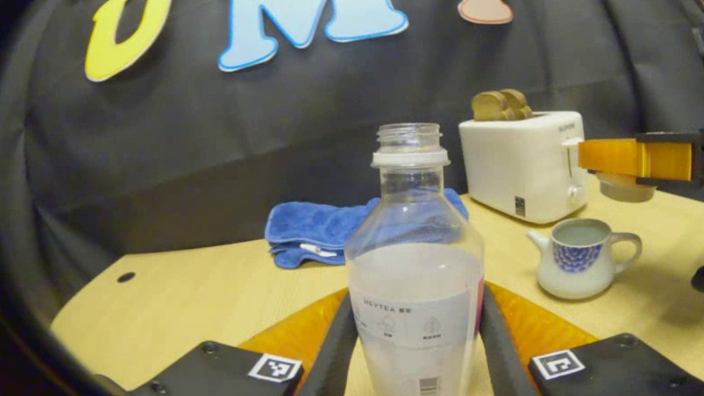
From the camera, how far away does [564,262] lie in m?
0.196

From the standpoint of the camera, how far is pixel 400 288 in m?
0.104

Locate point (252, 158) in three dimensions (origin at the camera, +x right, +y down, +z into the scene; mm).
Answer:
(-194, -81, 524)

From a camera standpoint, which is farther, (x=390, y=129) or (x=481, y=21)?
(x=481, y=21)

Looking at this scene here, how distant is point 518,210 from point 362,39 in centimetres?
43.2

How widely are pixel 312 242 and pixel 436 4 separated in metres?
0.538

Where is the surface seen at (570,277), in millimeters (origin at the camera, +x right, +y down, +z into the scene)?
(189, 91, 193)

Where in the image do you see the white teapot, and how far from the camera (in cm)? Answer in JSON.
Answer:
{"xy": [579, 257], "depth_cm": 18.4}

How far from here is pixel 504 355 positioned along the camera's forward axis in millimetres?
74

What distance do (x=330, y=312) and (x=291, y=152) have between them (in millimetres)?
432

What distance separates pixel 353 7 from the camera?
0.417 m

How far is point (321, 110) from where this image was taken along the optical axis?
48.8 cm

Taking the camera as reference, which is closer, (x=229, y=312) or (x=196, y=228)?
(x=229, y=312)

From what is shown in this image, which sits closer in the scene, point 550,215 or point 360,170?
point 550,215

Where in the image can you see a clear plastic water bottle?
[415, 276]

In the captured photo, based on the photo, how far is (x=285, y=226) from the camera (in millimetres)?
521

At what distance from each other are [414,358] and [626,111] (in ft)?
2.544

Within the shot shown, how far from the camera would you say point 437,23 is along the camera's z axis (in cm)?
41.5

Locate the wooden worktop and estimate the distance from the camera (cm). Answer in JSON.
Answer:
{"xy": [194, 293], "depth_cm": 40.8}

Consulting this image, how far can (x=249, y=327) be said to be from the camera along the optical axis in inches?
12.22
